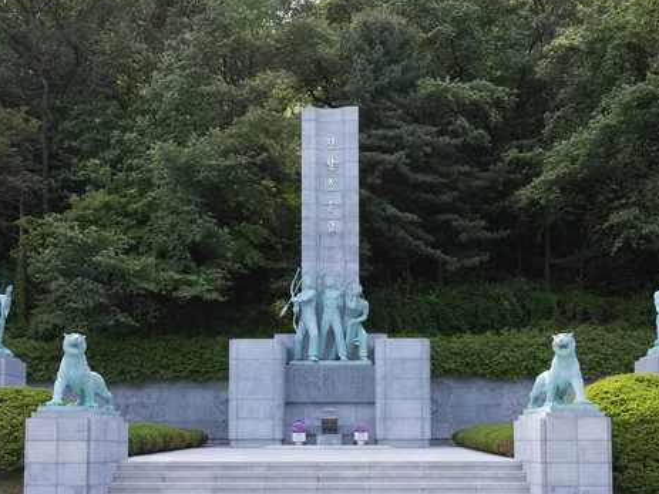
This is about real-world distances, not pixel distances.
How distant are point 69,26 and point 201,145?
847 centimetres

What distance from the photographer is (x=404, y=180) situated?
1061 inches

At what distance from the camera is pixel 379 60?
27.2 meters

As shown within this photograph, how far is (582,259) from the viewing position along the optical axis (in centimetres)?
2805

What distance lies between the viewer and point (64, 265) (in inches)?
904

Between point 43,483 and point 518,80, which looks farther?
point 518,80

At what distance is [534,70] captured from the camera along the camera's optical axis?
28.8m

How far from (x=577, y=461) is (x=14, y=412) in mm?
7823

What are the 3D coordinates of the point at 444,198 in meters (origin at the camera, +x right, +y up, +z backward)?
(3.24, 1.36, -26.78)

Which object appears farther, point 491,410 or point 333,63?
point 333,63

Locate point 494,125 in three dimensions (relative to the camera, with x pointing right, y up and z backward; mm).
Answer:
(5116, 3749, -29556)

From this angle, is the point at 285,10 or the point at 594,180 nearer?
the point at 594,180

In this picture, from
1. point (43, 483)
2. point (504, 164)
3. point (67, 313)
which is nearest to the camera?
point (43, 483)

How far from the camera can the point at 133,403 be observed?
77.6 ft

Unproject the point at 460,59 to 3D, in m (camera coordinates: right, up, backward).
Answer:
(4.16, 5.97, -30.28)

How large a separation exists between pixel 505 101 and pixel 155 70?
11610mm

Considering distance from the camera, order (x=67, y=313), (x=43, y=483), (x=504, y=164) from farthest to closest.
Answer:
1. (x=504, y=164)
2. (x=67, y=313)
3. (x=43, y=483)

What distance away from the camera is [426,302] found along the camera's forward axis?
2662 cm

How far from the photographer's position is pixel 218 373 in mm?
23512

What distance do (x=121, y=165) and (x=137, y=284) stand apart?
6659 mm

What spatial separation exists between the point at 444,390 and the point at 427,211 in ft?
22.0

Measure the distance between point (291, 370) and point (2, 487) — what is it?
8.69 m

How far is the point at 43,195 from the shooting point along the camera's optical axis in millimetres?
27806
